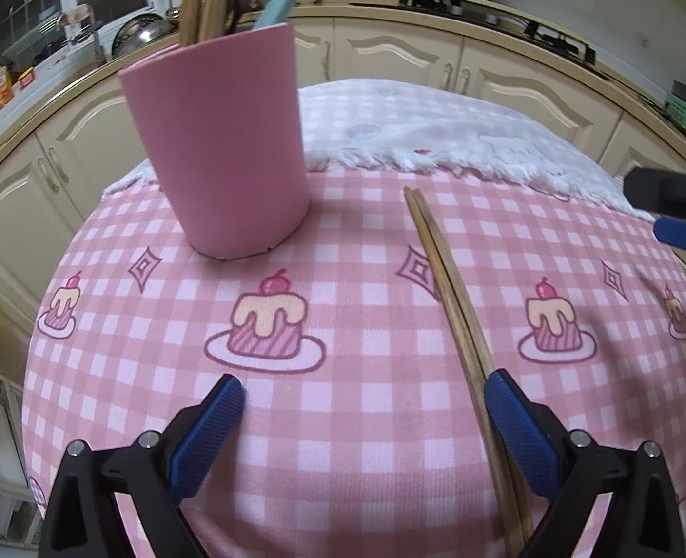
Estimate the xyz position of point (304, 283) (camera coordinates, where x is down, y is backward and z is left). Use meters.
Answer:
(0.002, -0.145, 0.018)

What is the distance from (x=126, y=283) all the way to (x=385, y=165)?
0.186m

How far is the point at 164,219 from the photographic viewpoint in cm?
17.6

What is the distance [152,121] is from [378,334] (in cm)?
13.2

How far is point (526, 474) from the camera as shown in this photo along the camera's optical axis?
0.212ft

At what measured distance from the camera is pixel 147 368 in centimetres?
11.7

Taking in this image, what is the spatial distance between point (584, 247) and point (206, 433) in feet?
0.782

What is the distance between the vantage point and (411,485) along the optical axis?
91mm

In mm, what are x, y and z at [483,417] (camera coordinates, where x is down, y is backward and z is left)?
(56, -103, -57)

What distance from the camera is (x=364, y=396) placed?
11.3 cm

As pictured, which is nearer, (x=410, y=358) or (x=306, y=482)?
(x=306, y=482)

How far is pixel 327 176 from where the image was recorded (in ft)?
0.636

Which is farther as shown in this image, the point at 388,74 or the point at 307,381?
the point at 388,74

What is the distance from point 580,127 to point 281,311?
744 mm

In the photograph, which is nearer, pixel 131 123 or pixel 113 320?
pixel 113 320

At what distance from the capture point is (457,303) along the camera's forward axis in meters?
0.136

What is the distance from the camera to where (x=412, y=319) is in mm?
133

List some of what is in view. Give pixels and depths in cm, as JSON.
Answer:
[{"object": "pink checked tablecloth", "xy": [359, 428], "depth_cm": 10.5}, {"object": "pink cup", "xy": [223, 160], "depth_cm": 10.9}]
